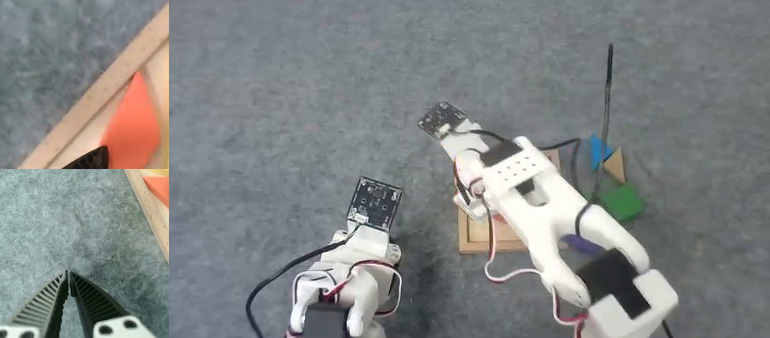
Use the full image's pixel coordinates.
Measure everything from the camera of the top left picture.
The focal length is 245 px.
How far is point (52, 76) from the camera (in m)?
0.126
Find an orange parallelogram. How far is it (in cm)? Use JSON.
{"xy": [129, 136], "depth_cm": 12.5}
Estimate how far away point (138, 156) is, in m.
0.129
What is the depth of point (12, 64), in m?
0.124
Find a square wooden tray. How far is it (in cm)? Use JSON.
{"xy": [121, 66], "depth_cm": 11.3}
